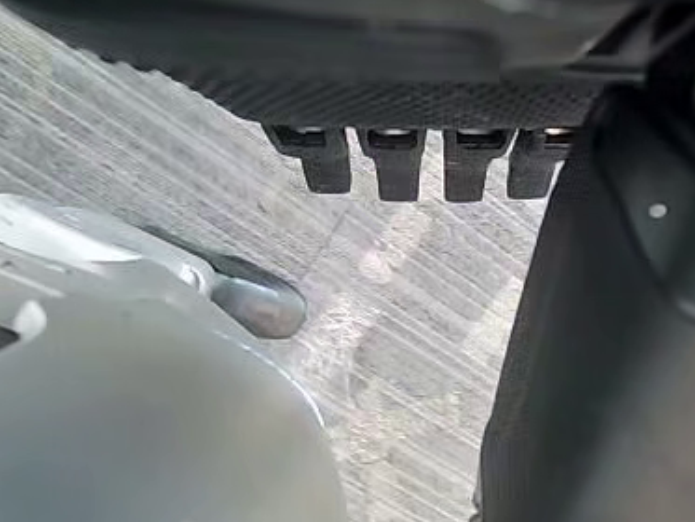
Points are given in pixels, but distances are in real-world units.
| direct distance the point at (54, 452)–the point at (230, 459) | 0.034 m |
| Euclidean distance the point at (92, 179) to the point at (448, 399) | 0.447 m |
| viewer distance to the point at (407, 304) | 0.634 m |
